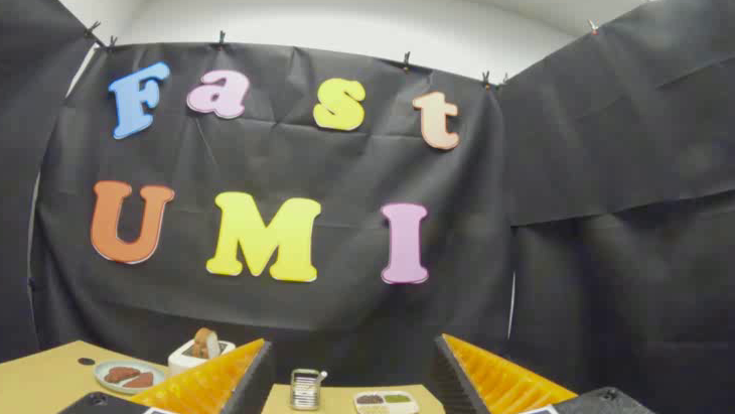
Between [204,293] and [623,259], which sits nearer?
[623,259]

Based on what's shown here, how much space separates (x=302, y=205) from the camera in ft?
3.490

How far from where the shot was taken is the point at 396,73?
136.4cm

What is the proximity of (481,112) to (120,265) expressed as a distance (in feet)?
5.121

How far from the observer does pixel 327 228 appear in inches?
41.38

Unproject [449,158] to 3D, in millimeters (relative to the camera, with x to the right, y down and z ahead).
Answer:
(314, -212, 1225)

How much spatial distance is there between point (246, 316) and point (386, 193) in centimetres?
65.1

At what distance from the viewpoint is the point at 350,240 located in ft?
3.447

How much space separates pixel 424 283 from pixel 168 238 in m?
0.859

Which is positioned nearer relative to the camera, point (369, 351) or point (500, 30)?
point (369, 351)

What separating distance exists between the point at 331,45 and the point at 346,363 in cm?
154.1

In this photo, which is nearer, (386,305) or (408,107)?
(386,305)

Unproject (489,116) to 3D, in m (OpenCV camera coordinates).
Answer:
(0.542, -0.460, 1.344)

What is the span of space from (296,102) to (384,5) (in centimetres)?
112.0

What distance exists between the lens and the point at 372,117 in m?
1.245

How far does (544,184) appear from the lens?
3.482ft

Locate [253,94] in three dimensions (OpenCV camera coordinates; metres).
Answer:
(-0.445, -0.515, 1.182)

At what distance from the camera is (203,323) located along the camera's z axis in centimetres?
86.4

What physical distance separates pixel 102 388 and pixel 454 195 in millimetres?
1294

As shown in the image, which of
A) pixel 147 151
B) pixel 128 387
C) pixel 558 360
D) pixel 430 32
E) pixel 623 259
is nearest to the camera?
pixel 128 387

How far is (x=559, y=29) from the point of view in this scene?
192.4 centimetres

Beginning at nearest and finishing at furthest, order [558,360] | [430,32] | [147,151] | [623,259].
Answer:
1. [623,259]
2. [558,360]
3. [147,151]
4. [430,32]

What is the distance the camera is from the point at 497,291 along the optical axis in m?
1.089
